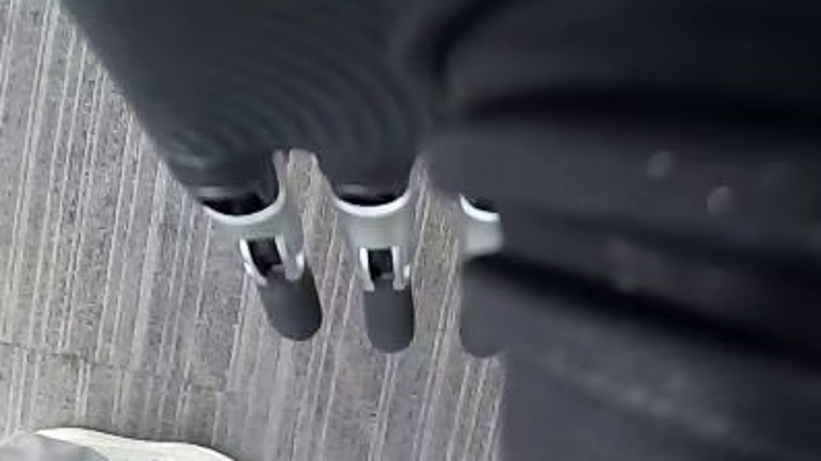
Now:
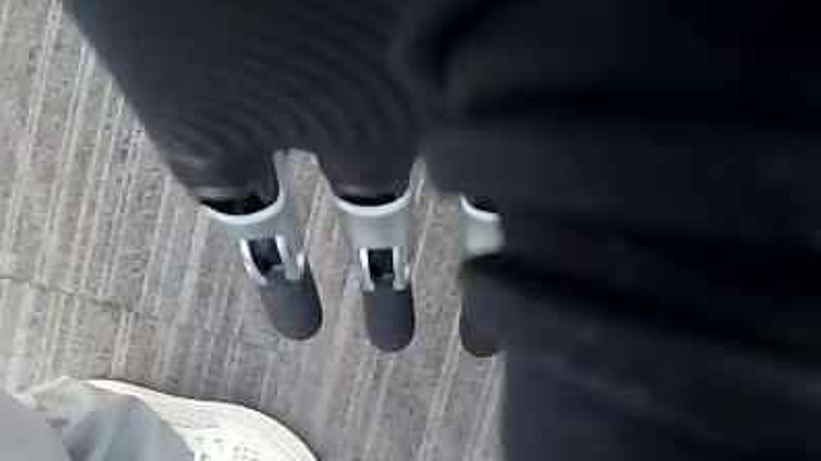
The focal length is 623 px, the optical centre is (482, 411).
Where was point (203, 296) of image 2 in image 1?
[154, 343]
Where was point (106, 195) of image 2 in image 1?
[59, 254]
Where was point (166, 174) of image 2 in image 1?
[112, 231]
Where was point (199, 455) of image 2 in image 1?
out of view
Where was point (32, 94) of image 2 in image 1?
out of view
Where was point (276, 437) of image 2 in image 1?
out of view
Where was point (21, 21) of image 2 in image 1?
out of view
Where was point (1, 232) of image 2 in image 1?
out of view
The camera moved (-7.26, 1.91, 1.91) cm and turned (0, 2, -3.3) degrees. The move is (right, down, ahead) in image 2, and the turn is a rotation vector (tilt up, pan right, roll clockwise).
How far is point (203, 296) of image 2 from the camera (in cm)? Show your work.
Match in image 1: (154, 343)
Lens distortion: small
Corrected for the turn = (154, 343) rotated by (0, -2, 3.3) degrees = (130, 322)
Parallax in x = 130 − 203 = -73 px
Pixels from centre = 130 − 482 = -352 px
Depth = (focal length × move right − pixels from centre × move ahead) ÷ parallax = (623 × (-7.26) − (-352) × 1.91) ÷ (-73) = (-4522.98 − (-672.32)) ÷ (-73) = -3850.66 ÷ (-73) = 52.7 cm
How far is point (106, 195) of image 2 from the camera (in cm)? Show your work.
Match in image 1: (59, 254)
Lens distortion: small
Corrected for the turn = (59, 254) rotated by (0, -2, 3.3) degrees = (37, 225)
Parallax in x = 37 − 106 = -69 px
Pixels from centre = 37 − 482 = -445 px
Depth = (focal length × move right − pixels from centre × move ahead) ÷ parallax = (623 × (-7.26) − (-445) × 1.91) ÷ (-69) = (-4522.98 − (-849.95)) ÷ (-69) = -3673.03 ÷ (-69) = 53.2 cm
